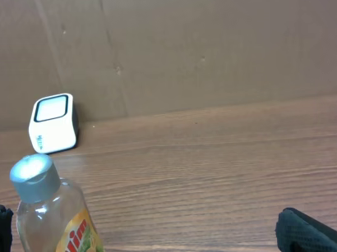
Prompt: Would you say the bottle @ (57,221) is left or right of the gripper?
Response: left

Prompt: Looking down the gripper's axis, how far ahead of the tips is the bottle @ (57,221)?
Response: 3.1 inches

